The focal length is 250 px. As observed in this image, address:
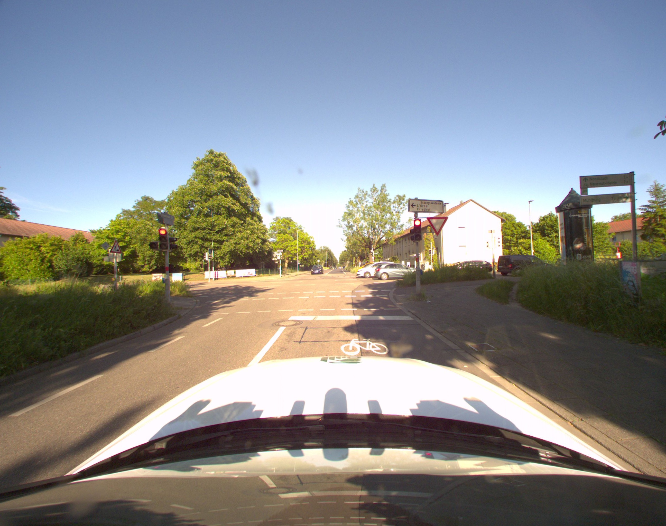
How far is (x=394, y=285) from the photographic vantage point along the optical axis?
47.5 ft

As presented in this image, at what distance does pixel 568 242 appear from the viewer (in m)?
15.6

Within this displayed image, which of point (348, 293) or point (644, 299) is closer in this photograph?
point (644, 299)

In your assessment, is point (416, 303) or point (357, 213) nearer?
point (416, 303)

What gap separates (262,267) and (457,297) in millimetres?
35110

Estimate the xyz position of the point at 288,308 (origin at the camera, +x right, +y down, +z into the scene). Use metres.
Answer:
(-1.69, 1.58, 8.56)

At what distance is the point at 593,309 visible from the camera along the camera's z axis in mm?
5077

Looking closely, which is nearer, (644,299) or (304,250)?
(644,299)

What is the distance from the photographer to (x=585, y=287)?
18.5 feet

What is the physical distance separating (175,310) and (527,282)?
37.1 feet

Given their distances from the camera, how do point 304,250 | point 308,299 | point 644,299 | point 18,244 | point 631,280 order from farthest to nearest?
point 304,250 → point 18,244 → point 308,299 → point 631,280 → point 644,299

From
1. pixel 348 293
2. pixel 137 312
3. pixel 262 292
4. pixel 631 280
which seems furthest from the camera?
pixel 262 292

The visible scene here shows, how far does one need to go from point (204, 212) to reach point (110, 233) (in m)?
14.2

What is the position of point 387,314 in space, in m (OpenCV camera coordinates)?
(1.49, 1.55, 7.40)

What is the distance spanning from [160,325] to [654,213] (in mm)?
60059

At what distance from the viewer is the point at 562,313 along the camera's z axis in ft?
18.8

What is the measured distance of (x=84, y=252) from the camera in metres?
32.8

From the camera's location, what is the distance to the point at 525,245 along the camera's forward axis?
112 feet

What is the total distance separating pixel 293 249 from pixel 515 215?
70125 mm

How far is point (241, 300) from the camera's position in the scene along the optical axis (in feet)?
37.0

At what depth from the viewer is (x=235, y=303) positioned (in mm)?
10503

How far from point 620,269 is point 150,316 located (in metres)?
11.7

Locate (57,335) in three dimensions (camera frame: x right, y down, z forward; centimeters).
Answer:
(-521, 135, 463)
